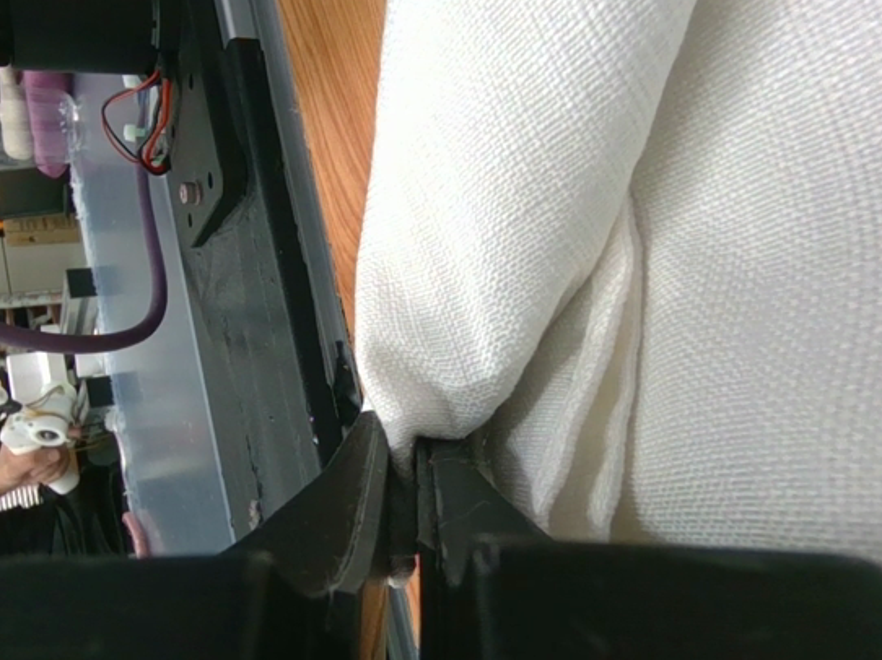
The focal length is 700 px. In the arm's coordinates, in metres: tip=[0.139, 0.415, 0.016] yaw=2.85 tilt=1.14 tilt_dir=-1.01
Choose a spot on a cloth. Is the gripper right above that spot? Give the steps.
Cloth: at (733, 278)
Going straight down, the gripper lands at: (447, 416)
Offset right in the image ≈ 0.066 m
Offset up in the image ≈ 0.039 m
Image right, in the arm's axes = (cos(yaw), sin(yaw)) = (cos(2.85), sin(2.85)) = (-0.958, 0.287)
Image up, in the arm's axes = (-sin(yaw), cos(yaw)) = (-0.287, -0.958)
Move = offset right · image right + offset up · image up = 0.066 · (-0.958, 0.287) + 0.039 · (-0.287, -0.958) = (-0.074, -0.018) m
Target = tip + move = (0.139, 0.415) + (-0.074, -0.018) = (0.065, 0.397) m
Distance to move = √((-0.074)² + (-0.018)²) = 0.076 m
Lined up (within 0.02 m)? 0.076 ≥ 0.02, so no
